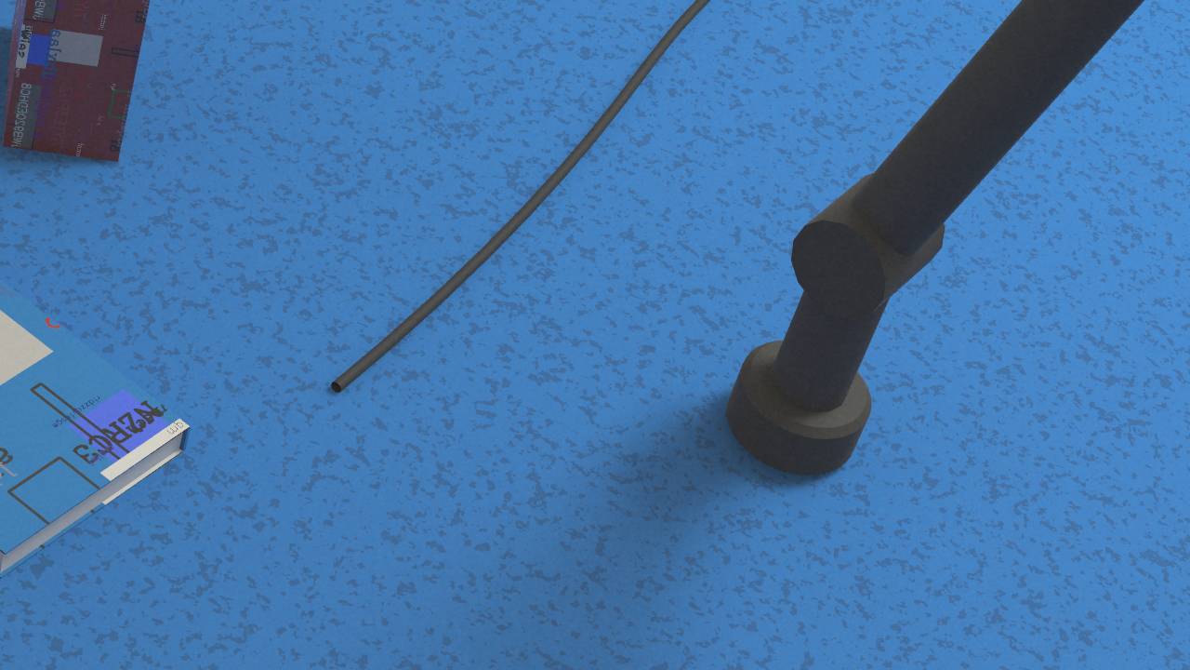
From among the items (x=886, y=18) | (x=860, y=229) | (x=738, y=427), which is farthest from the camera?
(x=886, y=18)

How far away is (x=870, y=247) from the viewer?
1.496 metres

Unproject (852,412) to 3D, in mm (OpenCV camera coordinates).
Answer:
(131, 39, 1593)

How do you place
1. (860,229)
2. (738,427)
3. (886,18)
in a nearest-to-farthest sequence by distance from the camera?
1. (860,229)
2. (738,427)
3. (886,18)

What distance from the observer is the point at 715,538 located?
5.100 feet

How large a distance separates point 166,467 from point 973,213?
1.742 ft

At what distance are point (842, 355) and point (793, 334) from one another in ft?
0.090

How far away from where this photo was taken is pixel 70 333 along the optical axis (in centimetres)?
151.9

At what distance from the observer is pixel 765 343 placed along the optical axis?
1.618 m

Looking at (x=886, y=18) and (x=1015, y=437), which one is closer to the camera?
(x=1015, y=437)

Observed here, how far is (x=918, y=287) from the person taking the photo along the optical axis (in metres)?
1.732

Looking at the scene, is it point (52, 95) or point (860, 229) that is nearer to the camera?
point (860, 229)

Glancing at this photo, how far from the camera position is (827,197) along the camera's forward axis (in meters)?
1.767

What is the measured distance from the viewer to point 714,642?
4.936ft

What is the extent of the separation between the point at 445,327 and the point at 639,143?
206 millimetres

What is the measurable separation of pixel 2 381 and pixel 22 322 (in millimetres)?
42

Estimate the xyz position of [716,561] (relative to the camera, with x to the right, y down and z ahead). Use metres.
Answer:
(0.060, 0.112, 1.543)

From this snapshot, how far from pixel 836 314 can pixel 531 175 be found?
0.254 meters

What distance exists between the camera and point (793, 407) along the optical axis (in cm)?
158.5

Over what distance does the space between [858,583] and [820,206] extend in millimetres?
283

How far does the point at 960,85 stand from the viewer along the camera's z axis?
4.723 feet

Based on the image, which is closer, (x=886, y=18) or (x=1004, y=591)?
(x=1004, y=591)

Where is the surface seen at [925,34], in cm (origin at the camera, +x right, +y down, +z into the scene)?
(20.1, -18.2, 190.3)
